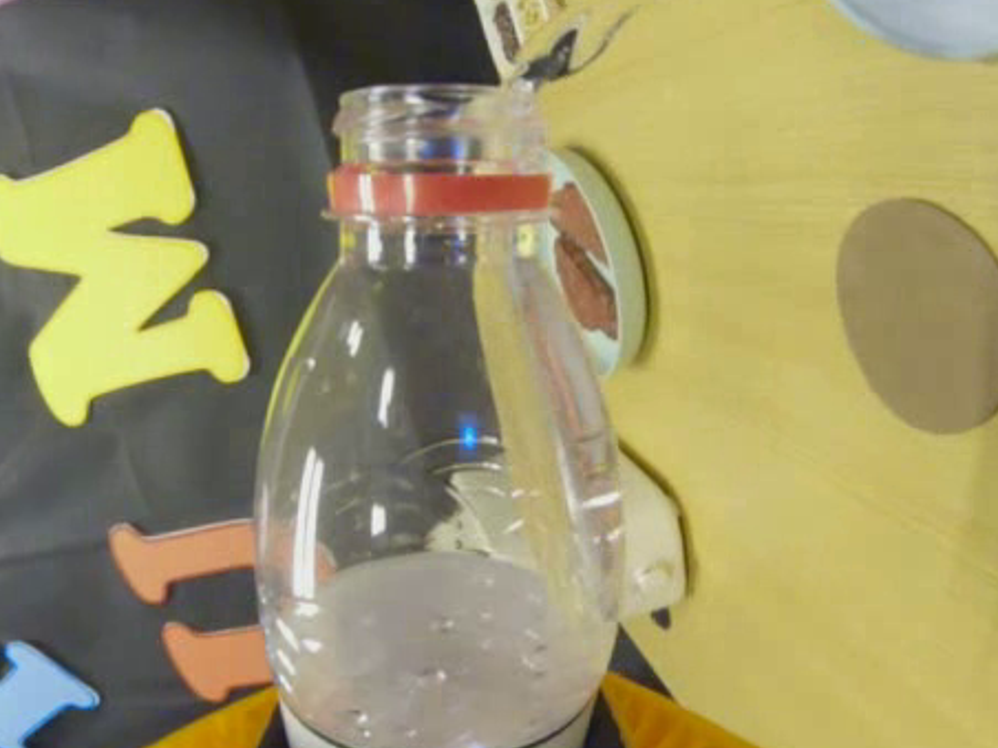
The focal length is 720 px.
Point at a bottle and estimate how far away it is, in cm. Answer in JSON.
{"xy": [440, 471], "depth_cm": 9.0}
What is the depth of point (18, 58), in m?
0.670
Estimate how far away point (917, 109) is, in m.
0.216
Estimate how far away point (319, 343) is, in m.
0.096
